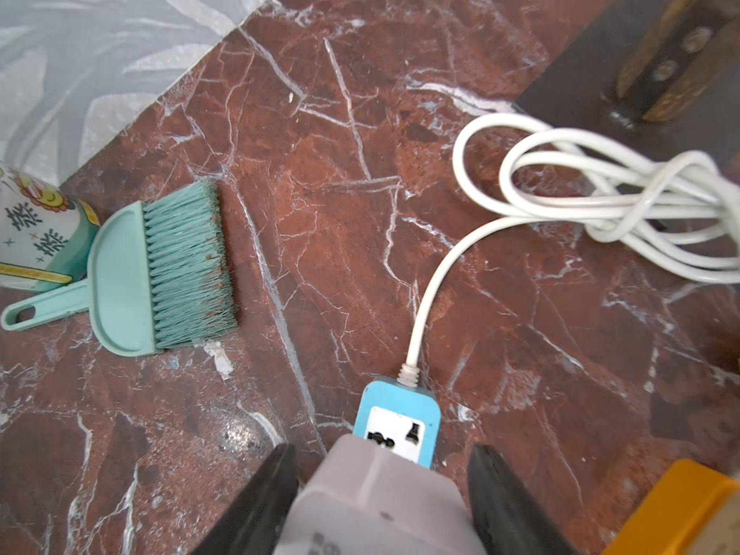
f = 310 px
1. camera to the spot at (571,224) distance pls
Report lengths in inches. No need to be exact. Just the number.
9
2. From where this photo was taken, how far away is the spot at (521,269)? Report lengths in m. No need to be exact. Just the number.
0.22
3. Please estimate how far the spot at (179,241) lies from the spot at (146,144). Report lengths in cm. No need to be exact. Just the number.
11
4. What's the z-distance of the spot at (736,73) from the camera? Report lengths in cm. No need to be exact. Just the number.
23
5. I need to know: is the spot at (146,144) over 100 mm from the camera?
yes
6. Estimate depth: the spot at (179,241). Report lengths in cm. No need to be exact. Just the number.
26
